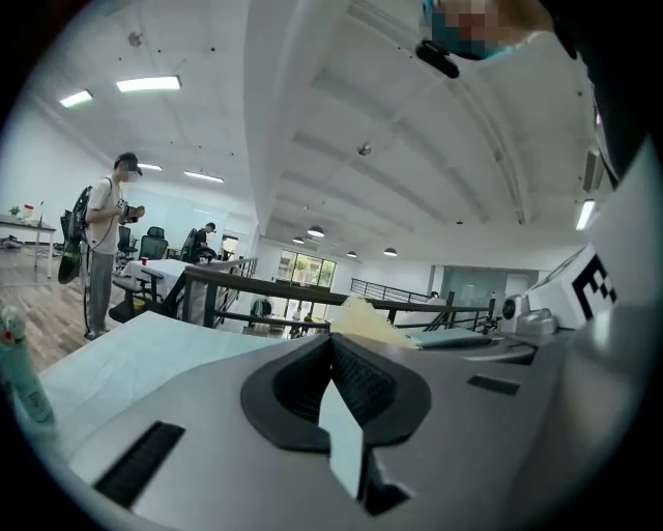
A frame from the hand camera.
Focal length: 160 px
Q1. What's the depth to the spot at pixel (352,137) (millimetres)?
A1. The spot at pixel (352,137) sits about 2459mm away.

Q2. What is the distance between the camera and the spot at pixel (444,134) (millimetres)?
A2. Looks like 1723mm.

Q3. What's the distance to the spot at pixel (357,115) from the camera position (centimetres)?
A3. It's about 196.6cm away.

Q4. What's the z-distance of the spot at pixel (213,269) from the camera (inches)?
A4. I'd say 42.3in.

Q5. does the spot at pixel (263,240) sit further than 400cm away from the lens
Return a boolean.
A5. true

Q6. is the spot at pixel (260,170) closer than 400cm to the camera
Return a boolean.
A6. true

